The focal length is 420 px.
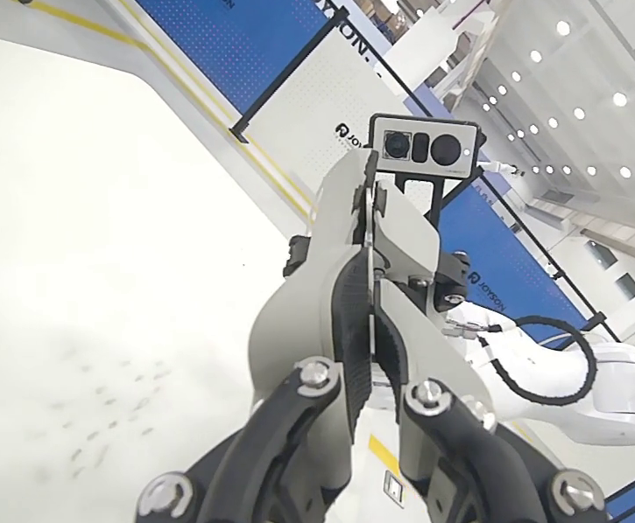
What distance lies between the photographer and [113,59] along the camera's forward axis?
260.3 cm

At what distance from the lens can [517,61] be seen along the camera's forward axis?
6239 mm

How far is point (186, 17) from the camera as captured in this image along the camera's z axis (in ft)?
10.735

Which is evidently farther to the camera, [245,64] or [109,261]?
[245,64]

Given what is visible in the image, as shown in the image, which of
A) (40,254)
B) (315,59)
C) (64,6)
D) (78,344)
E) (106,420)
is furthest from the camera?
(315,59)

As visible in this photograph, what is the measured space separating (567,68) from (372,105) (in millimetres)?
4043

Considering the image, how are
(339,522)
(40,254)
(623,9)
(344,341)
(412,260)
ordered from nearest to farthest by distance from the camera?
(344,341) → (412,260) → (40,254) → (339,522) → (623,9)

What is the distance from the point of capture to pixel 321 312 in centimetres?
10.2

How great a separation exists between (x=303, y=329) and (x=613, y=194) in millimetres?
7954

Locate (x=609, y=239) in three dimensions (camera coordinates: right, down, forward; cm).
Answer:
(450.7, -37.8, 588.2)

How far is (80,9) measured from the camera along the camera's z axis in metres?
2.706

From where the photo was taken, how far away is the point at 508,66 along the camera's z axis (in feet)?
20.624

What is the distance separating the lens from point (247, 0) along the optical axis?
314.8 cm

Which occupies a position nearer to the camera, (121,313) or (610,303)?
(121,313)

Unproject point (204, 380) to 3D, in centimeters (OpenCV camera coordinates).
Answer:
(-9.4, 9.9, 36.1)

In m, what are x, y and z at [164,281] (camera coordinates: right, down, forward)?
(-0.141, 0.019, 0.411)

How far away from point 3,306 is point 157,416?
0.382ft

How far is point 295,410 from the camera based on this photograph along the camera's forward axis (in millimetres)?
85

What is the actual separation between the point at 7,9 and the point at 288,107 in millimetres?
1743

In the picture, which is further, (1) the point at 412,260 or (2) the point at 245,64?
(2) the point at 245,64

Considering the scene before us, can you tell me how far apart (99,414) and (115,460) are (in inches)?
1.22

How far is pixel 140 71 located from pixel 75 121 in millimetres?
2673

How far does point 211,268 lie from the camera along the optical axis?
1.606 ft
